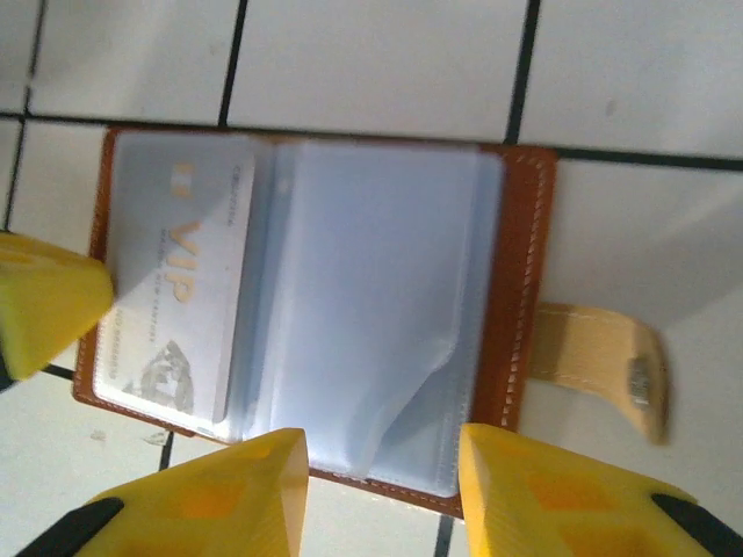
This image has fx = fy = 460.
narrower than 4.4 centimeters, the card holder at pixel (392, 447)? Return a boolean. False
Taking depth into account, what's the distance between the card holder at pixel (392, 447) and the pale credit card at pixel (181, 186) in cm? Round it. About 11 centimeters
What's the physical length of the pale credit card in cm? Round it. About 9 centimeters
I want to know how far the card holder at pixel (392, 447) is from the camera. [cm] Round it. About 13 centimeters
